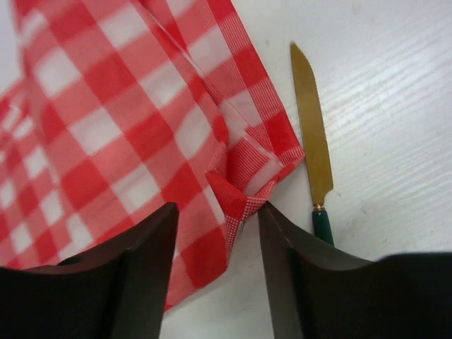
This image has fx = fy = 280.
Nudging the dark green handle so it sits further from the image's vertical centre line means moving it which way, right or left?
Right.
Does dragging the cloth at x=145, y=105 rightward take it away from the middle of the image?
No.
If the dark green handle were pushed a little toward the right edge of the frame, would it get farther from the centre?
Yes.
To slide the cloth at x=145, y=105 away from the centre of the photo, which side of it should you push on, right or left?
Right.
